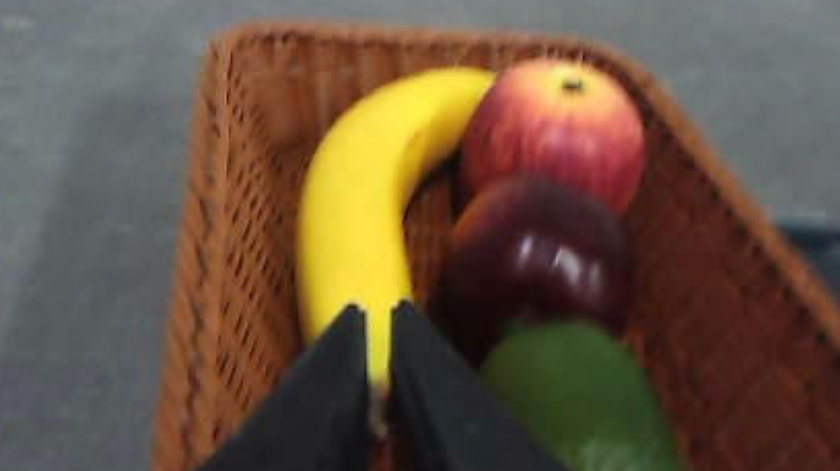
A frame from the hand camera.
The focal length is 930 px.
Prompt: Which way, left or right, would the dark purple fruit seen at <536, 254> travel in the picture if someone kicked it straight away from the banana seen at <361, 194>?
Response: Right.

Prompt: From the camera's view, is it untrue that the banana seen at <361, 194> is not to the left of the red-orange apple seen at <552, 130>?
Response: Yes.

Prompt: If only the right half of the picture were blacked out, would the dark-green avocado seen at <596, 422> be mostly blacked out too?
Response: Yes.

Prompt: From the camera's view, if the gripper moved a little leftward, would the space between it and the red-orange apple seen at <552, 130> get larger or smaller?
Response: Larger.

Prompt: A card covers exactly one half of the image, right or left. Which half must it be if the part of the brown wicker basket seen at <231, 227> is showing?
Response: Right.

